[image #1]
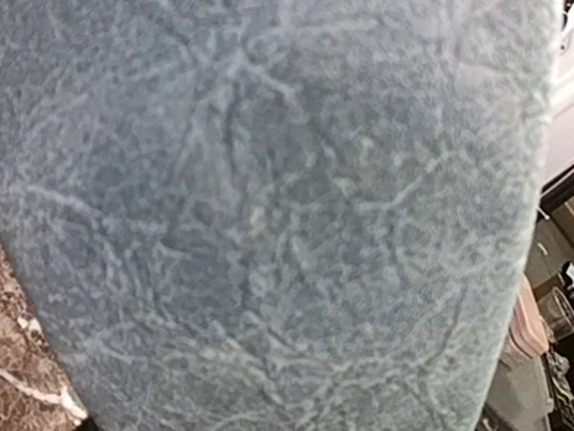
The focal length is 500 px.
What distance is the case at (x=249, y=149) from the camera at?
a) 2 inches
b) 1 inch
a
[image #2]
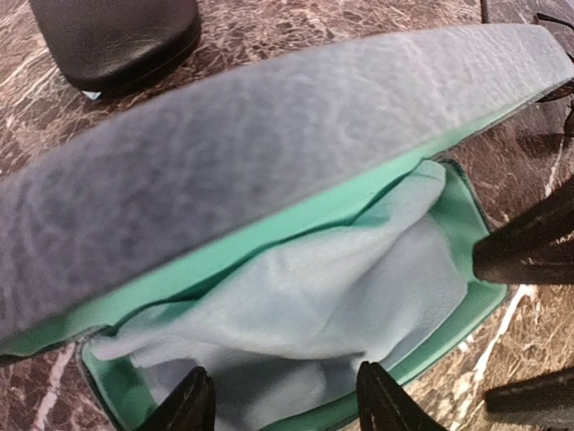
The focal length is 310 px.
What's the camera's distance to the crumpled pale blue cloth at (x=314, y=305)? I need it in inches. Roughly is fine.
4 inches
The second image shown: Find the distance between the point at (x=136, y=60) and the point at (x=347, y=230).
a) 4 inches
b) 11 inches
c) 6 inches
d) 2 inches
a
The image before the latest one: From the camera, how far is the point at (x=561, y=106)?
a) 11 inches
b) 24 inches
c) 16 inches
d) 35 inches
c
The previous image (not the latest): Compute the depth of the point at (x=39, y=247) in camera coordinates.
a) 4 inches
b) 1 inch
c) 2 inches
c
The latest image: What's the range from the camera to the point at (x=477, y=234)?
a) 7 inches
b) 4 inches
b
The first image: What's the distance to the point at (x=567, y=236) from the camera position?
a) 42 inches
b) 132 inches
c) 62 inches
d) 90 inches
b
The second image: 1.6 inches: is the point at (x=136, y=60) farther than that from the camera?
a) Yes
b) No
a
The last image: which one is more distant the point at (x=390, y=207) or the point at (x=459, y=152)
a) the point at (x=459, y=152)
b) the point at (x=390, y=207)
a
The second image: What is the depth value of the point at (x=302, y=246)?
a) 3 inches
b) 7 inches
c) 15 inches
a
